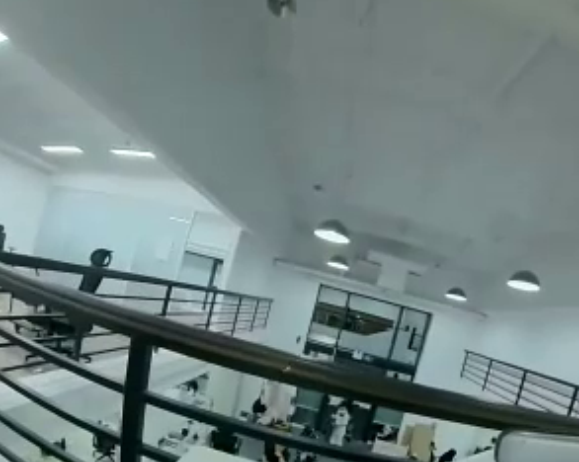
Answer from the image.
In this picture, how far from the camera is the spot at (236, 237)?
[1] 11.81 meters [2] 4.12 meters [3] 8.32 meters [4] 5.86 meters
[4] 5.86 meters
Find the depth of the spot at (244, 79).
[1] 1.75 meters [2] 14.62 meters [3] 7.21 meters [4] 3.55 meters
[4] 3.55 meters
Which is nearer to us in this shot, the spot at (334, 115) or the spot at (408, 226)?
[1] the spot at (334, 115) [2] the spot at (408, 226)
[1] the spot at (334, 115)
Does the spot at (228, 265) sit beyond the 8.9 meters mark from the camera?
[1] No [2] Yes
[1] No
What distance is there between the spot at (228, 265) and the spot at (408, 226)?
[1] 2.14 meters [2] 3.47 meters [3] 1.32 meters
[2] 3.47 meters
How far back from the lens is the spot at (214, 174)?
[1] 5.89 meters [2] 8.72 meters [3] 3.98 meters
[3] 3.98 meters
